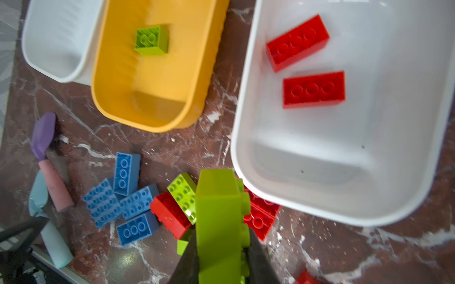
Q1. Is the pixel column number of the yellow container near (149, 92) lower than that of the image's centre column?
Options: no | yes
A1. yes

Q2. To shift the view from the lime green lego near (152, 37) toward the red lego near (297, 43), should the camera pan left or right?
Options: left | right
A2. right

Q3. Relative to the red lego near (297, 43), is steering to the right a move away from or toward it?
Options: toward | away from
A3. toward

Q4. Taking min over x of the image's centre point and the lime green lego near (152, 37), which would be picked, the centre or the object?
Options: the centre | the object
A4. the object

